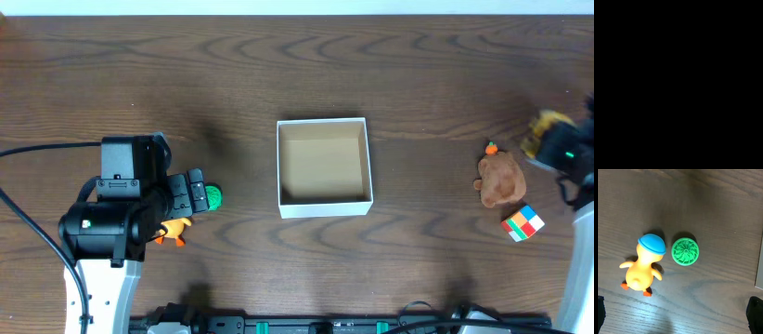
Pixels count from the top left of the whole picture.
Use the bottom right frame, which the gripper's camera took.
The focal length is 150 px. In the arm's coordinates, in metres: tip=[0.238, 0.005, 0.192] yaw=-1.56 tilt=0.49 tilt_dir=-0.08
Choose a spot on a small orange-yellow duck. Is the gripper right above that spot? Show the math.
Small orange-yellow duck: at (641, 271)
Spot straight below the gripper: (667, 272)
Offset right in the image ≈ -0.046 m
Offset up in the image ≈ 0.005 m
Image right, in the arm's axes = (cos(yaw), sin(yaw)) = (cos(-1.56), sin(-1.56)) = (0.011, -1.000)
Image up, in the arm's axes = (-sin(yaw), cos(yaw)) = (1.000, 0.011)
Move = offset right * image right + offset up * image up = -0.046 * (0.011, -1.000) + 0.005 * (1.000, 0.011) = (0.004, 0.046) m
New position = tip + move = (0.238, 0.005) + (0.004, 0.046) = (0.242, 0.051) m
Length of the move = sqrt(0.004^2 + 0.046^2) = 0.046 m
Lined up (within 0.02 m)? 0.046 >= 0.02, so no
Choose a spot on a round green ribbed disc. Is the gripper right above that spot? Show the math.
Round green ribbed disc: at (685, 251)
Spot straight below the gripper: (667, 272)
Offset right in the image ≈ 0.031 m
Offset up in the image ≈ 0.040 m
Image right, in the arm's axes = (cos(yaw), sin(yaw)) = (cos(-1.56), sin(-1.56)) = (0.011, -1.000)
Image up, in the arm's axes = (-sin(yaw), cos(yaw)) = (1.000, 0.011)
Move = offset right * image right + offset up * image up = 0.031 * (0.011, -1.000) + 0.040 * (1.000, 0.011) = (0.040, -0.031) m
New position = tip + move = (0.238, 0.005) + (0.040, -0.031) = (0.278, -0.026) m
Length of the move = sqrt(0.040^2 + (-0.031)^2) = 0.051 m
Lined up (within 0.02 m)? 0.051 >= 0.02, so no
